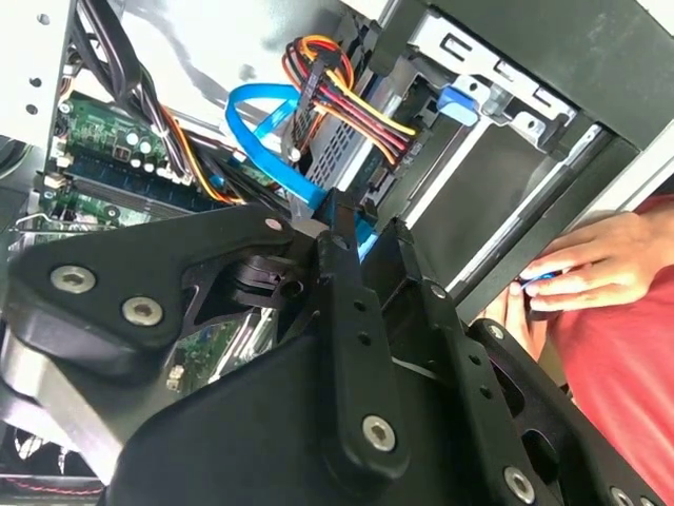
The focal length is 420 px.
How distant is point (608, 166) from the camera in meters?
0.18

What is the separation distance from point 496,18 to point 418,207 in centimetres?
8.9

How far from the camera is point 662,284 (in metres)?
0.59

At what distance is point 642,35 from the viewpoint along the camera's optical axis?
15.0 centimetres

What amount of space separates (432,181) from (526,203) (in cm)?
4.7

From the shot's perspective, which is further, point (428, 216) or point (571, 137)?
point (428, 216)

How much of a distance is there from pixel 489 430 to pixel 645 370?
681 millimetres

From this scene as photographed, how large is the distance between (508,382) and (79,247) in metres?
0.10

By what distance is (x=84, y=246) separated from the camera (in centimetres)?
7.5

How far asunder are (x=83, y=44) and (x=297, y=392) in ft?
0.61

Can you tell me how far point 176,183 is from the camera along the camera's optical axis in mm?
315

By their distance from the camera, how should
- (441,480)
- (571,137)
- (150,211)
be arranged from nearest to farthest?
(441,480) → (571,137) → (150,211)

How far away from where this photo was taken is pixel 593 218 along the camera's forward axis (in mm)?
460

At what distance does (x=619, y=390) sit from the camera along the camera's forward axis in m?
0.62

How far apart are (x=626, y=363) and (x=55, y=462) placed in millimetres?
714

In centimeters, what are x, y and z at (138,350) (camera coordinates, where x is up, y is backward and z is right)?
(-1.6, -6.4, -3.1)

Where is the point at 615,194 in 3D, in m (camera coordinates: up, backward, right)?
(0.060, -0.443, 0.301)

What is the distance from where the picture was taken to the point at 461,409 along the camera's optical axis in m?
0.08

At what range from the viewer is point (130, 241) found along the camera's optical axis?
0.269ft

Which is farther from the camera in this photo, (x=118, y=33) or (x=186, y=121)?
(x=186, y=121)

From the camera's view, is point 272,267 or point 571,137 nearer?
point 272,267

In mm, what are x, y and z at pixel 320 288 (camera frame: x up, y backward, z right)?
(-9, -100, -4)

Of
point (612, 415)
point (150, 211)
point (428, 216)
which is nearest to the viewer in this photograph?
point (428, 216)
